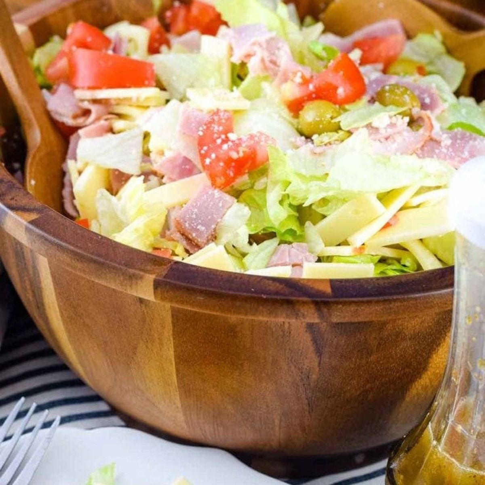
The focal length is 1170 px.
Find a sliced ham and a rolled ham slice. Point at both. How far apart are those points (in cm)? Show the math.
Sliced ham: at (364, 34), depth: about 71.3 cm
Rolled ham slice: at (417, 89), depth: about 62.1 cm
Offset across the image: about 4.9 cm
Depth offset = 71.3 - 62.1 = 9.2 cm
Distance = sqrt(offset across the image^2 + depth offset^2) = sqrt(4.9^2 + 9.2^2) = 10.4 cm
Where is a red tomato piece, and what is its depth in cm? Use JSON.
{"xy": [108, 70], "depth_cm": 63.2}
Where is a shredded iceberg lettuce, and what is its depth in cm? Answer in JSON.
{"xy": [435, 58], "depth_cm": 70.1}
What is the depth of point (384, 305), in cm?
48.0
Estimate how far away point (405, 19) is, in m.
0.721
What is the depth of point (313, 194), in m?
0.555
